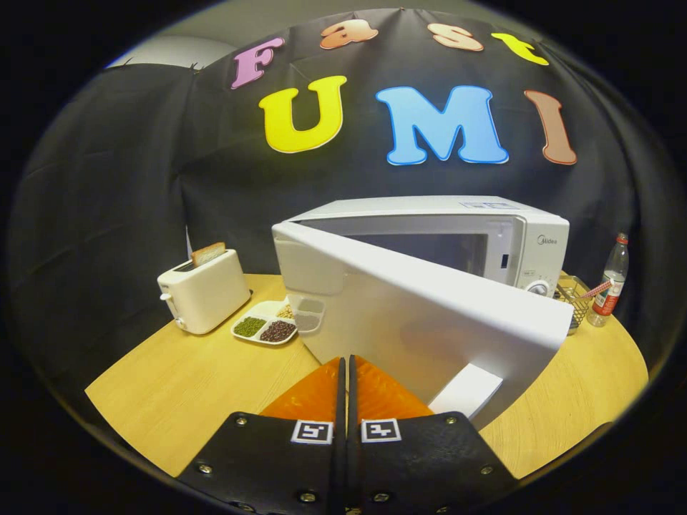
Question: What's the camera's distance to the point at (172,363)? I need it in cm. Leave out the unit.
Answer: 35.2

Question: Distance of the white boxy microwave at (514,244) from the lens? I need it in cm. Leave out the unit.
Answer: 23.5

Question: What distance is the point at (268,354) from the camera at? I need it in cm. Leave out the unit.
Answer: 38.9

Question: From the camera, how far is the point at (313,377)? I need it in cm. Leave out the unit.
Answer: 11.2

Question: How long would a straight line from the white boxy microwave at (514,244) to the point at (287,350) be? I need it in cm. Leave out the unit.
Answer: 41.9

